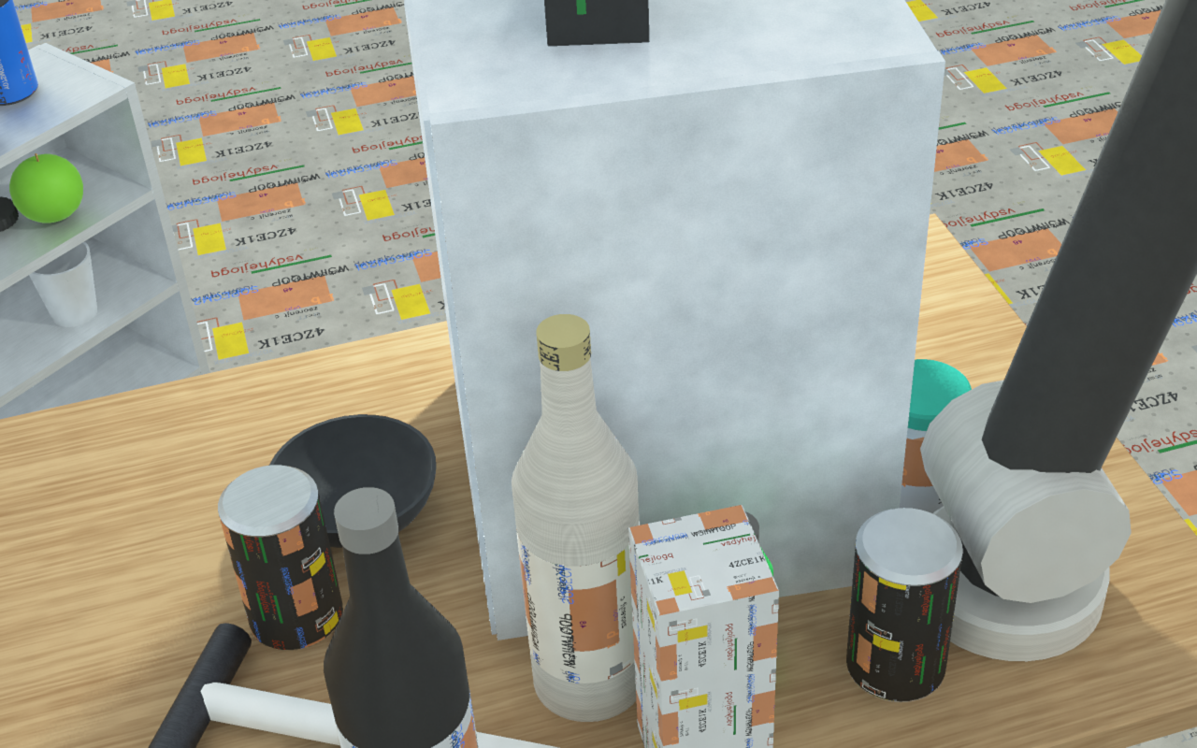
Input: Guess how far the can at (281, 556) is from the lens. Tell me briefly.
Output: Maybe 108 centimeters.
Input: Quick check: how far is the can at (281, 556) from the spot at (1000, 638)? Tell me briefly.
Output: roughly 48 centimeters
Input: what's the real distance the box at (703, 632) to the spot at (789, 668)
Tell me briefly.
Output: That's roughly 20 centimeters.
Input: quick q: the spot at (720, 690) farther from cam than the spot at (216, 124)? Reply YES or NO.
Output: NO
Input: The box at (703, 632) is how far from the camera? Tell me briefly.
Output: Close to 93 centimeters.
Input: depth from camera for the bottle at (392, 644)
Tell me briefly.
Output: Close to 85 centimeters.
